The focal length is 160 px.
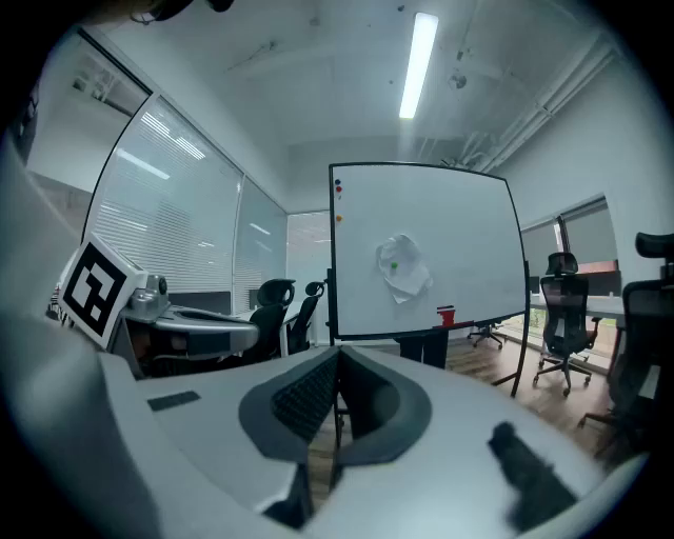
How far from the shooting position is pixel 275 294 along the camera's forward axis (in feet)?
2.80

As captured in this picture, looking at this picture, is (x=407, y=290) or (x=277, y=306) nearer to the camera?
(x=407, y=290)

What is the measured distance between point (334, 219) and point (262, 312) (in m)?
0.59

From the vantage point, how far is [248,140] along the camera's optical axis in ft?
5.11

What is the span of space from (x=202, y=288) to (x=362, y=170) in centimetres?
152.6

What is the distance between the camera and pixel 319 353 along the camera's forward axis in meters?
0.10

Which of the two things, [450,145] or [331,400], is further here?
[450,145]

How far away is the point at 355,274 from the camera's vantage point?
2.358 feet

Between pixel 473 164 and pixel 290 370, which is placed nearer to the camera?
pixel 290 370

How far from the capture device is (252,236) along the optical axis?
184.6 cm

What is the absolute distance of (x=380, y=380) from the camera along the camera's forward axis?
6.7 centimetres

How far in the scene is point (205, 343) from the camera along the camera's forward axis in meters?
0.11

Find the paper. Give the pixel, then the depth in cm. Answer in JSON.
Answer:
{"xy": [403, 264], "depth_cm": 70.4}

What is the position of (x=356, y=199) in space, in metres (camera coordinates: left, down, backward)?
(-0.084, -0.345, -0.749)

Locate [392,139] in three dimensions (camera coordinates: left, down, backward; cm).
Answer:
(-96.6, -238.0, -236.2)

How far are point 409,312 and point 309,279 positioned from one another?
85.51 inches

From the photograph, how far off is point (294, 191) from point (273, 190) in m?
0.54

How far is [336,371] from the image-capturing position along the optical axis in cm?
9.8
